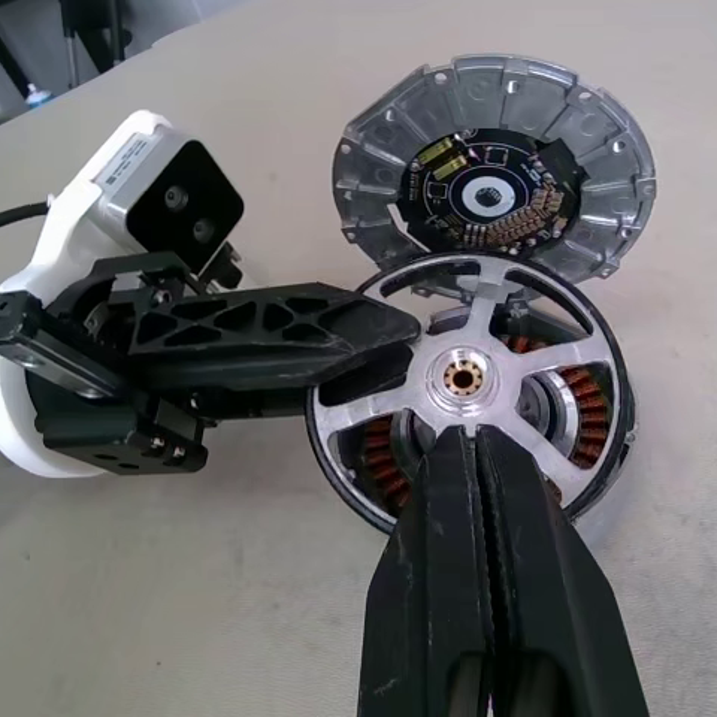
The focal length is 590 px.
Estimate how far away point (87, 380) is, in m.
0.13
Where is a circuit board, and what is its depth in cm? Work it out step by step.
Position in the image: (496, 190)
Edge pixels: (401, 186), (579, 196)
Apparent span = √((579 - 401)² + (196 - 186)²) = 178 px
True span ≈ 4.9 cm
Distance = focal length × true span / apparent span = 590 × 4.9 / 178 = 16.2 cm
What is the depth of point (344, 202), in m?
0.17
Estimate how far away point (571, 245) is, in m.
0.17
